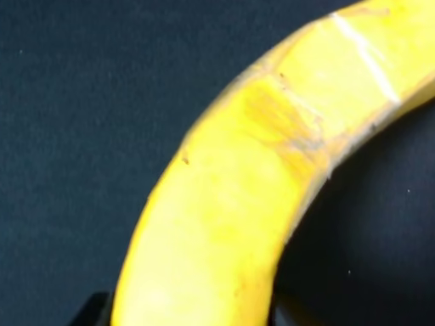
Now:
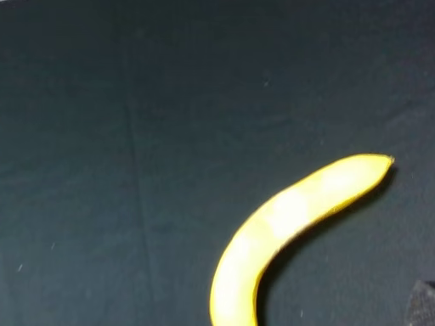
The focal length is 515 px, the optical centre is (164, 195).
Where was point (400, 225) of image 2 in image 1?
out of view
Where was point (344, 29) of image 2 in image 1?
out of view
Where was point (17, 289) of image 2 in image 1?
out of view
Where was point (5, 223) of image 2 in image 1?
out of view
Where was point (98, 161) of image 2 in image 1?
out of view
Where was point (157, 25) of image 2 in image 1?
out of view
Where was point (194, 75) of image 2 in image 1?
out of view
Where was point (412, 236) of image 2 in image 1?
out of view
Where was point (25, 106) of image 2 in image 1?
out of view
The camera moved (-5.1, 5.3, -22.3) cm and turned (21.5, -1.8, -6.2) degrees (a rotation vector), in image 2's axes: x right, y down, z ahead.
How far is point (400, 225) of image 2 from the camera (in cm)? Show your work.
Match in image 1: out of view, so can't triangulate
Depth by eye ~ 38.9 cm
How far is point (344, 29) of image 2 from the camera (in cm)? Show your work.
Match in image 1: out of view, so can't triangulate
Depth by eye ~ 44.4 cm
